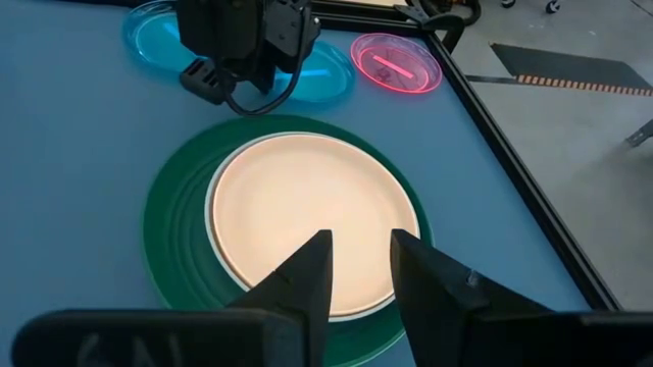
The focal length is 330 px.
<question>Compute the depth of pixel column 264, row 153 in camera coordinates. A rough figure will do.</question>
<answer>About 32 centimeters.</answer>
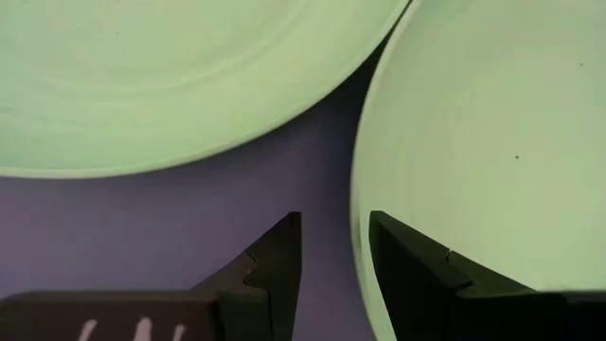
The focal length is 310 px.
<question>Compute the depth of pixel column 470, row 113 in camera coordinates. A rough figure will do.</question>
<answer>About 15 centimeters.</answer>
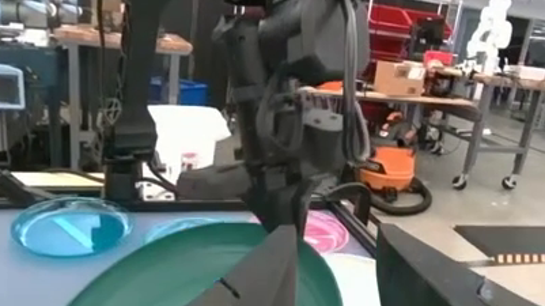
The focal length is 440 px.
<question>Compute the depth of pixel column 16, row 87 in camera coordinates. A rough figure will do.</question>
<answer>About 256 centimeters.</answer>
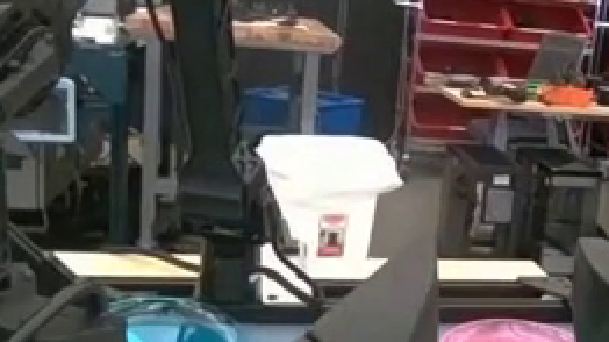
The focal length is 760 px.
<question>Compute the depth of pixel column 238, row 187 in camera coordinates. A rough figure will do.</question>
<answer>About 71 centimeters.</answer>
